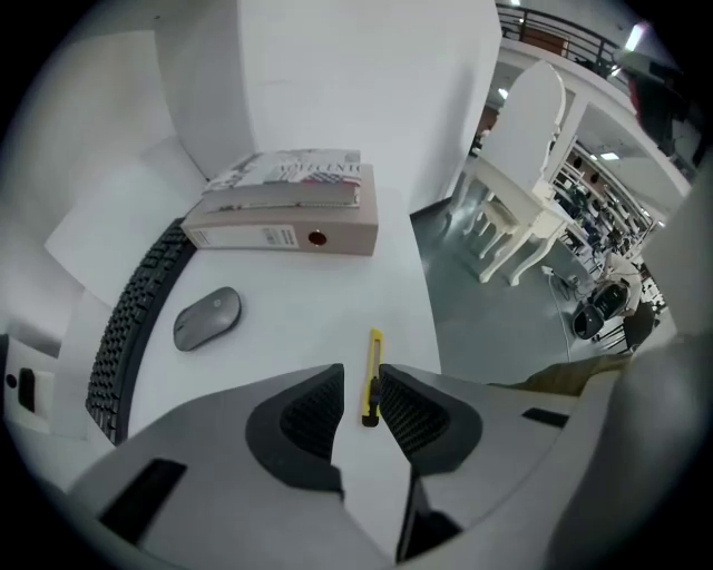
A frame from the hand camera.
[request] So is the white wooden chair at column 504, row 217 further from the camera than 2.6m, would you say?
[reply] No
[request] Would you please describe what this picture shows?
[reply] A gripper is held over a white desk with a yellow utility knife, a computer mouse, a black keyboard and a binder with printed material on top, while white furniture stands on the floor beyond.
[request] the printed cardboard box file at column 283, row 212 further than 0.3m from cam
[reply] No
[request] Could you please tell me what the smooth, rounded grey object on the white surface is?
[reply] It is a grey computer mouse.
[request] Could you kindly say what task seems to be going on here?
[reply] The gripper seems to be picking up or putting down a yellow utility knife on the desk.
